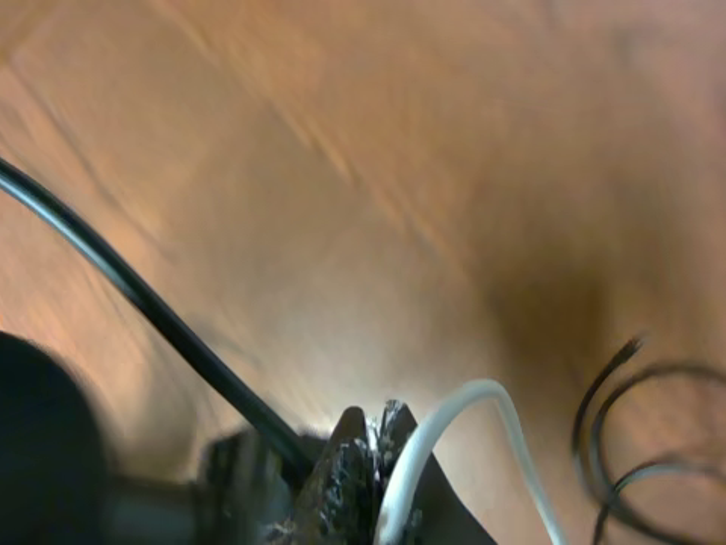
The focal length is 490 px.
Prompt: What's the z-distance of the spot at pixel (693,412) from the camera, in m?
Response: 0.359 meters.

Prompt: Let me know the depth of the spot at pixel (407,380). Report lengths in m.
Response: 0.421 meters.

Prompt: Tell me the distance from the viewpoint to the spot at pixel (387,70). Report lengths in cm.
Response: 48.1 centimeters.

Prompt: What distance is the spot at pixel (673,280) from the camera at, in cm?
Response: 37.8 centimeters.

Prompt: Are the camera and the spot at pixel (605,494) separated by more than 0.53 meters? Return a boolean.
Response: False

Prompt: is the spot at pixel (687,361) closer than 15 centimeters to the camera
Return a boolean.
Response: False

